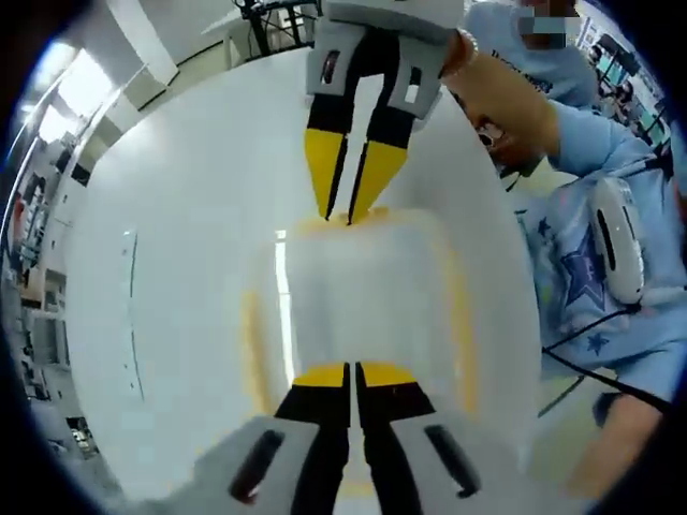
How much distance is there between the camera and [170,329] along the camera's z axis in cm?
21.6

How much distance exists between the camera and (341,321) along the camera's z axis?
0.208m

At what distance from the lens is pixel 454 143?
0.254 m

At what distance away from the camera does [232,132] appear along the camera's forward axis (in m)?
0.292

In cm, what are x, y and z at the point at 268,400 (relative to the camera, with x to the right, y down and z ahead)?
(-8.4, 15.0, 19.0)

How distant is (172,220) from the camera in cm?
25.8

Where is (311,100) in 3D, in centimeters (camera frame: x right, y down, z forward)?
(-2.1, -8.7, 10.3)

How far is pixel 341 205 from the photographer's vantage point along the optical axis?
238mm

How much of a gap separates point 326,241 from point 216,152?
243 mm

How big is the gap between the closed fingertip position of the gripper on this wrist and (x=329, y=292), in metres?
0.094

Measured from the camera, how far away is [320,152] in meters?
0.109

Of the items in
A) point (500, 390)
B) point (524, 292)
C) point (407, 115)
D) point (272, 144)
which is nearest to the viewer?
point (407, 115)

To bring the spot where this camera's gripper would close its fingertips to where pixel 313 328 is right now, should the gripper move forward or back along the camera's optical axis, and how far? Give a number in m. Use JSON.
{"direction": "forward", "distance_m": 0.083}

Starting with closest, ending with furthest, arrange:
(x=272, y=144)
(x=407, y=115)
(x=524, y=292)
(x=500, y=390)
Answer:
(x=407, y=115) < (x=500, y=390) < (x=524, y=292) < (x=272, y=144)

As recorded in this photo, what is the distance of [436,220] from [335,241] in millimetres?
109

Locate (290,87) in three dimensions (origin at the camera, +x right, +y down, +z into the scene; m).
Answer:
(-0.107, -0.303, 0.313)

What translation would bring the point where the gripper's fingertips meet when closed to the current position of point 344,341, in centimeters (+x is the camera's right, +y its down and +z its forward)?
(-0.3, 3.0, 7.8)

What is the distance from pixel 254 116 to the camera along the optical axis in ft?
0.975

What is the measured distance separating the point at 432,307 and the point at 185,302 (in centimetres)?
28.6

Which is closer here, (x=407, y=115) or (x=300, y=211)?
(x=407, y=115)

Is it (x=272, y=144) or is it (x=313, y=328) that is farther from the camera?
(x=272, y=144)

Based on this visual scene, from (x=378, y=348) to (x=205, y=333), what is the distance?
0.194m

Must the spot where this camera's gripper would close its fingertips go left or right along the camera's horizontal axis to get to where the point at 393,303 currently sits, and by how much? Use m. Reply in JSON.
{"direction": "right", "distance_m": 0.044}

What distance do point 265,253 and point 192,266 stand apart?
109 mm

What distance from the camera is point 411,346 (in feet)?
0.644

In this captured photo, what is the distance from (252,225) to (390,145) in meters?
0.189
